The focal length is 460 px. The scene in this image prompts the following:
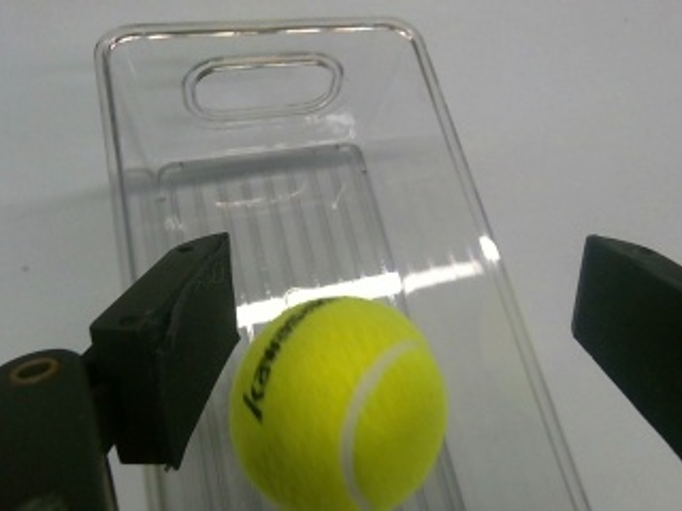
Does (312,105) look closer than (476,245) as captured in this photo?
Yes

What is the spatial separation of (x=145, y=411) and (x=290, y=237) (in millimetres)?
140

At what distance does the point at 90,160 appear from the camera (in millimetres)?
206

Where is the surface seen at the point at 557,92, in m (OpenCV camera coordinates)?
(0.125, -0.094, 0.261)

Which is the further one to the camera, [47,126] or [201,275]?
[47,126]

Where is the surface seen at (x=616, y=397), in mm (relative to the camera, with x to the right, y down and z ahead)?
(126, 65, 206)

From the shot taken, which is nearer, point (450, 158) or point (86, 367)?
point (86, 367)

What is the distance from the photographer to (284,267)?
0.201m

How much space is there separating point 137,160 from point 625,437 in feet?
0.790

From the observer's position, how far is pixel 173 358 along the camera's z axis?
0.071 meters

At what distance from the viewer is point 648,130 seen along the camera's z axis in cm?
26.3

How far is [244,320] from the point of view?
192mm

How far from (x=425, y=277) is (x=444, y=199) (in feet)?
0.140

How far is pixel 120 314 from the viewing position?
69mm

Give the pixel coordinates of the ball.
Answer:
(337,403)

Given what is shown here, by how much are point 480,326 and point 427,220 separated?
0.055 m

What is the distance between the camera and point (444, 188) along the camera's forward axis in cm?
22.8

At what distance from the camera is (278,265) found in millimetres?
200
